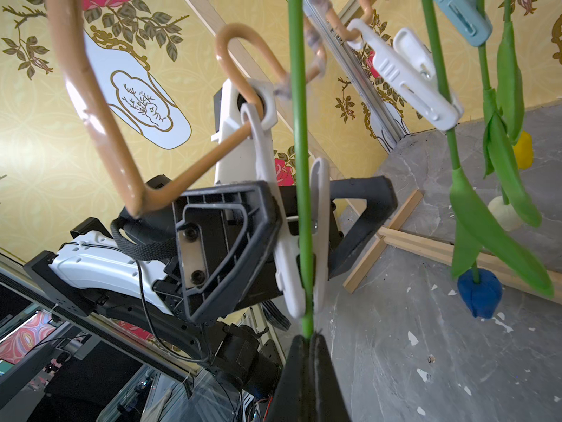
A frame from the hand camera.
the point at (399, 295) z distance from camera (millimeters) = 397
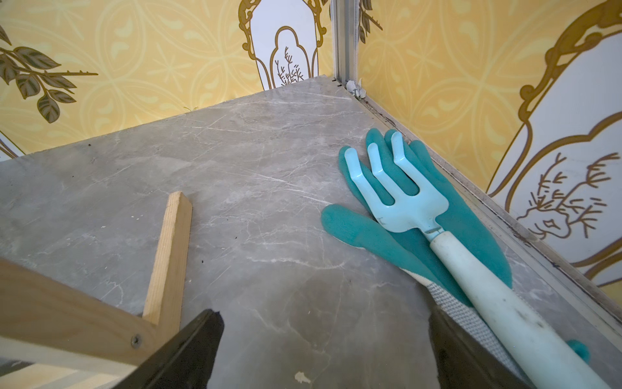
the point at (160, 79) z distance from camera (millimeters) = 389
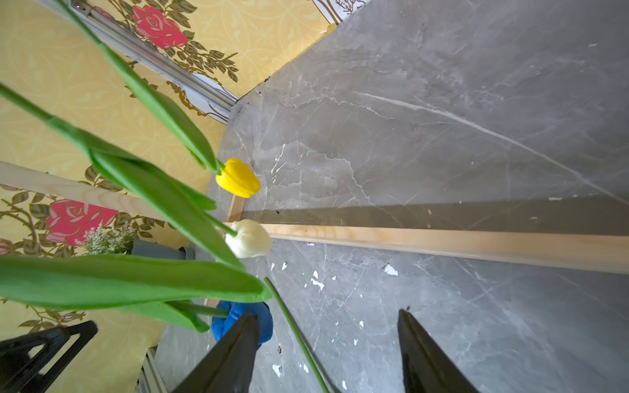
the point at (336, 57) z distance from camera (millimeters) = 401
